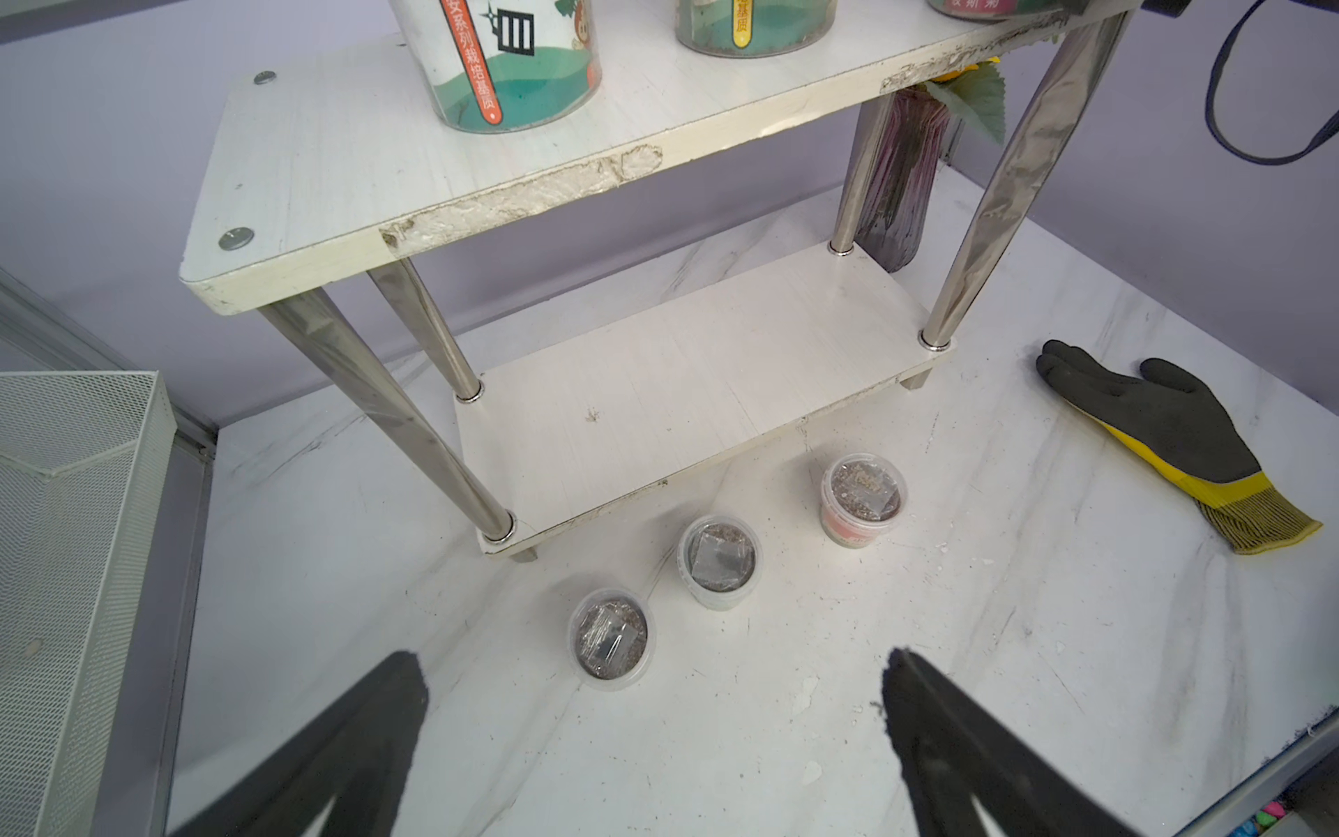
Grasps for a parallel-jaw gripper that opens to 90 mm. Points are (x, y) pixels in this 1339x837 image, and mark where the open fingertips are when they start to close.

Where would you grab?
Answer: [[810, 479], [904, 536]]

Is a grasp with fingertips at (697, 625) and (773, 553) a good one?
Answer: Yes

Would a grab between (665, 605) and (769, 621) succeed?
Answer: No

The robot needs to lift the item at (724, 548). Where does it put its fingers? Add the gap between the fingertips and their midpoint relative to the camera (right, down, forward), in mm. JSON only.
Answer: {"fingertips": [[669, 565], [771, 574]], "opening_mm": 88, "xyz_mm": [53, 129, 411]}

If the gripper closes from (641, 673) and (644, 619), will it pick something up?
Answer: No

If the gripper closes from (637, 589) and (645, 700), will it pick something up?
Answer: Yes

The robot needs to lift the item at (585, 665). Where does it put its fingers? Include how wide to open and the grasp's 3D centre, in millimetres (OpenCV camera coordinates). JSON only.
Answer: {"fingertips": [[574, 690], [658, 603]], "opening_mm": 89, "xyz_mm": [-33, 178, 384]}

